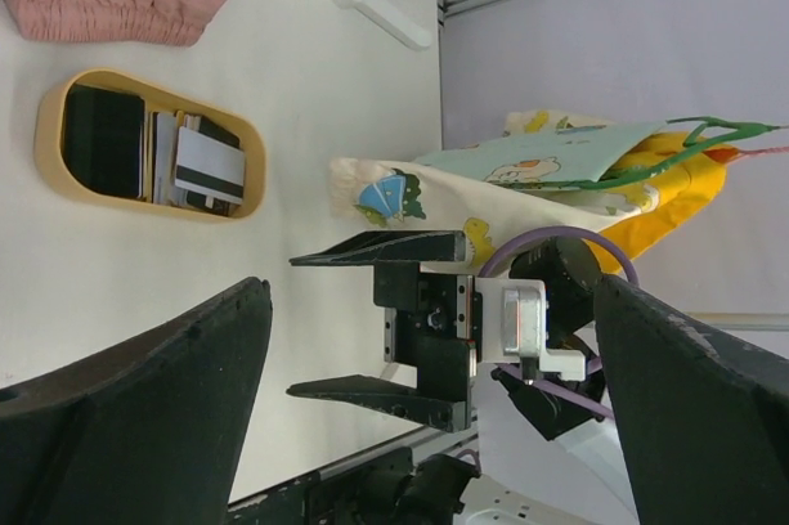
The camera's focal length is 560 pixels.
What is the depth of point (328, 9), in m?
0.71
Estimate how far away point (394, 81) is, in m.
0.83
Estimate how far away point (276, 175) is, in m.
0.61
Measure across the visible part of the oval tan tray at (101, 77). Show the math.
Physical size ≈ 19.3 cm
Opposite edges: (38, 125), (264, 166)
Apparent size = √((264 − 38)² + (166 − 125)²) = 230 px
